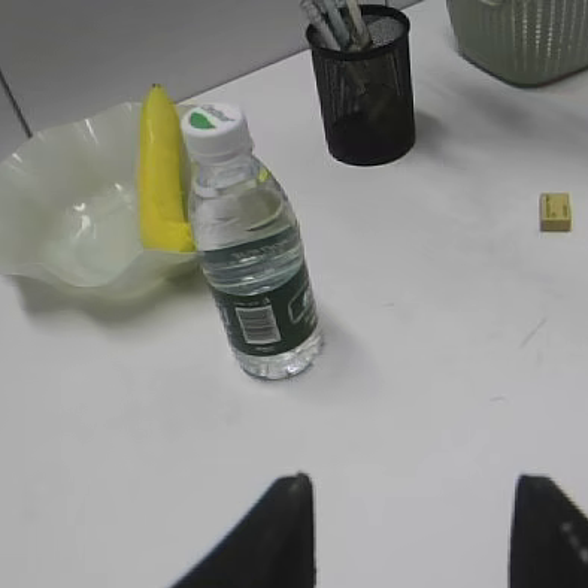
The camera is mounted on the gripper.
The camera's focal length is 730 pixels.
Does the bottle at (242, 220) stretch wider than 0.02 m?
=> Yes
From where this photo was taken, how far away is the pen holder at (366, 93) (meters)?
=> 0.573 m
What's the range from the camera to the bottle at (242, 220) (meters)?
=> 0.381 m
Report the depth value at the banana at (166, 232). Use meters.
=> 0.512 m
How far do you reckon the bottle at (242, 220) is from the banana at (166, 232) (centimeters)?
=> 15.3 cm
